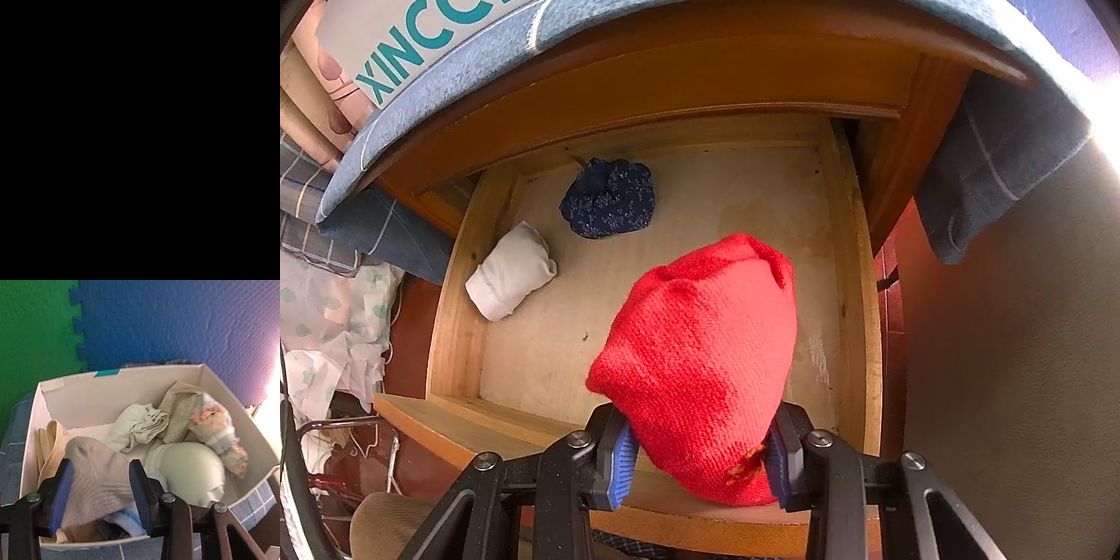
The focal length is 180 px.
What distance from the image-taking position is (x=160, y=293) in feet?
1.111

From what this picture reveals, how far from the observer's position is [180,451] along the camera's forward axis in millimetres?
228

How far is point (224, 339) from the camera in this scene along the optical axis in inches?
19.42

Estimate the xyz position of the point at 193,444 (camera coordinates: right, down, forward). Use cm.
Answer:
(7.0, 3.2, 22.4)

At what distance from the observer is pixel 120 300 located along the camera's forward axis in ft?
1.085

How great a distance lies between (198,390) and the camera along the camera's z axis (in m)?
0.262

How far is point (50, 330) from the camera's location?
327 millimetres

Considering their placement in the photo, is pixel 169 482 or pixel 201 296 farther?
pixel 201 296

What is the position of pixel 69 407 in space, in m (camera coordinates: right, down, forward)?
(-0.116, -0.020, 0.276)

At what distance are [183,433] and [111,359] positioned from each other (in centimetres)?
28.1

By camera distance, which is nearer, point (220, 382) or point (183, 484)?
point (183, 484)

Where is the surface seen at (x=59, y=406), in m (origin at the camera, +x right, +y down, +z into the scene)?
(-0.130, -0.022, 0.268)

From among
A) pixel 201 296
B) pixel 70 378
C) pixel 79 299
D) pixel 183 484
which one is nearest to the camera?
pixel 183 484

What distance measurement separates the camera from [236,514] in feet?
0.744

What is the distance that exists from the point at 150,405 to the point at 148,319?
0.234 m

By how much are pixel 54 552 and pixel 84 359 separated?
1.371ft

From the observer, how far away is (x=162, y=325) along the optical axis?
16.22 inches

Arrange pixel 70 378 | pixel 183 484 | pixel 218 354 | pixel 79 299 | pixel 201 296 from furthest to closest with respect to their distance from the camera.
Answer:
pixel 218 354, pixel 201 296, pixel 79 299, pixel 70 378, pixel 183 484

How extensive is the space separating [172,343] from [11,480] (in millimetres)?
493

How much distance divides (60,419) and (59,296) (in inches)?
10.24

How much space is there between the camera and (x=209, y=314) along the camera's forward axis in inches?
16.35

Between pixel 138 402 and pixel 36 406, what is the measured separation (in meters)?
0.171

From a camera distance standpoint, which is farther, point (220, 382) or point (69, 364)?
point (69, 364)
